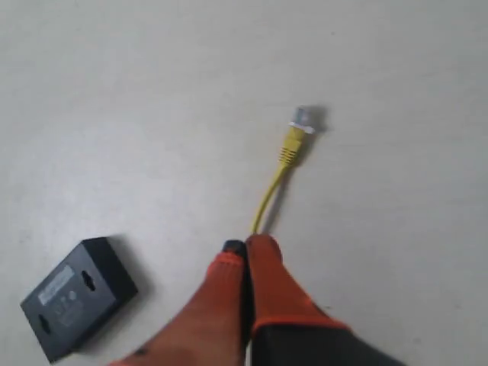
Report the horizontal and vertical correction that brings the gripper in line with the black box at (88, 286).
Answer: 11.3 centimeters left, 10.5 centimeters down
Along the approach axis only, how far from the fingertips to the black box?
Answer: About 13.0 centimeters
